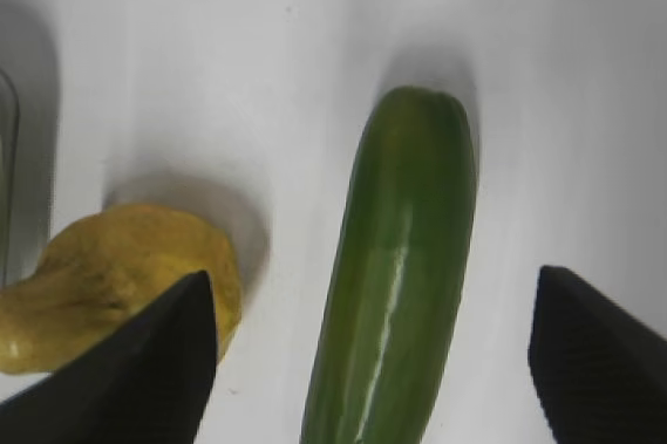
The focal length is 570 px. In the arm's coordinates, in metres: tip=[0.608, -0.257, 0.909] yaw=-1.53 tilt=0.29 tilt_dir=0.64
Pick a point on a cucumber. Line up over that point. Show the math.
Cucumber: at (396, 280)
Where the gripper would land: (402, 229)
Error right in the picture ≈ -0.002 m
Error up in the picture ≈ -0.017 m
Picture right, in the arm's axes = (cos(yaw), sin(yaw)) = (cos(-1.53), sin(-1.53)) = (0.041, -0.999)
Picture up, in the arm's axes = (-sin(yaw), cos(yaw)) = (0.999, 0.041)
Move = error right × picture right + error up × picture up = -0.002 × (0.041, -0.999) + (-0.017) × (0.999, 0.041) = (-0.017, 0.001) m
Goal = tip + move = (0.608, -0.257) + (-0.017, 0.001) = (0.591, -0.256) m
Distance to move = √((-0.017)² + 0.001²) = 0.017 m
Lined up to begin with (within 0.02 m)? 0.017 < 0.02, so yes
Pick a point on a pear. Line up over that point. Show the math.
Pear: at (118, 257)
Where the gripper would land: (402, 229)
Error right in the picture ≈ -0.095 m
Error up in the picture ≈ -0.011 m
Picture right, in the arm's axes = (cos(yaw), sin(yaw)) = (cos(-1.53), sin(-1.53)) = (0.041, -0.999)
Picture up, in the arm's axes = (-sin(yaw), cos(yaw)) = (0.999, 0.041)
Move = error right × picture right + error up × picture up = -0.095 × (0.041, -0.999) + (-0.011) × (0.999, 0.041) = (-0.015, 0.094) m
Goal = tip + move = (0.608, -0.257) + (-0.015, 0.094) = (0.593, -0.163) m
Distance to move = √((-0.015)² + 0.094²) = 0.095 m
Lined up to begin with (within 0.02 m)? 0.095 ≥ 0.02, so no
